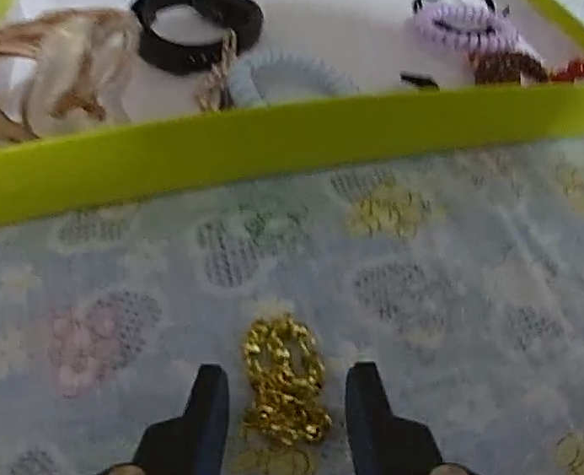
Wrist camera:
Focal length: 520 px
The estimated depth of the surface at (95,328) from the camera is 136 mm.
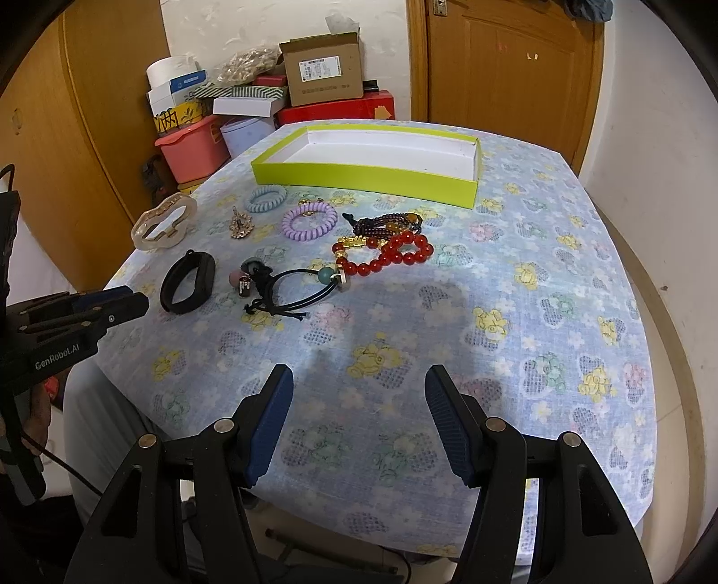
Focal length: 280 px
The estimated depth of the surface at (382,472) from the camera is 125 mm.
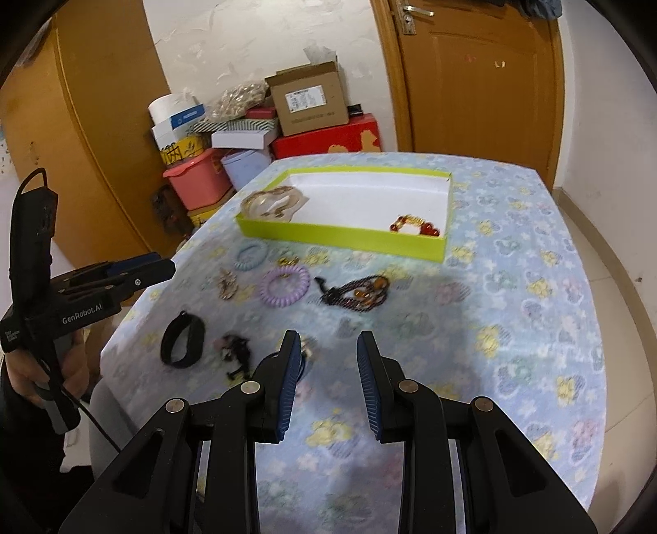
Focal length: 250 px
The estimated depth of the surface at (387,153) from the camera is 457 mm.
